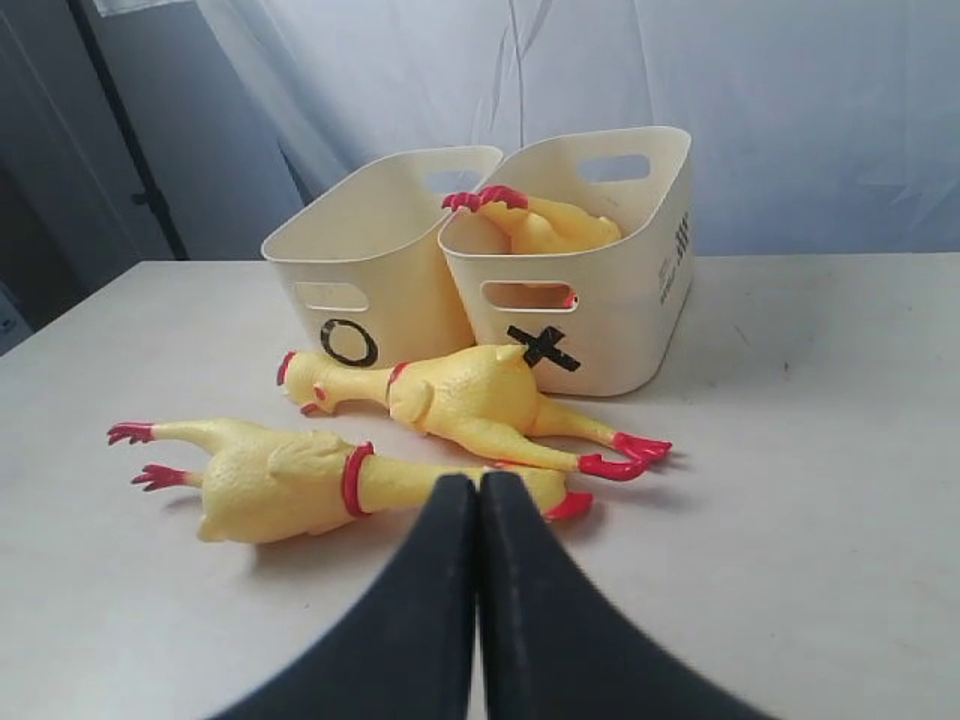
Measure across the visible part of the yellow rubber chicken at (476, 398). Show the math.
True size ≈ 8.0 cm
Edge pixels: (468, 449), (485, 346)
Apparent size = sqrt((485 - 468)^2 + (449 - 346)^2) = 104 px
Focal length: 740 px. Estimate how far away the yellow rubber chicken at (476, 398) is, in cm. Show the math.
Distance from the camera = focal length * true size / apparent size = 740 * 8.0 / 104 = 56.9 cm
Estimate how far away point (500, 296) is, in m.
0.586
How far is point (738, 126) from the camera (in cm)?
80.9
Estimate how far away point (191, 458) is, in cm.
68.5
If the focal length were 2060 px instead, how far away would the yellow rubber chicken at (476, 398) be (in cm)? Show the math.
Distance from the camera = focal length * true size / apparent size = 2060 * 8.0 / 104 = 158.5 cm
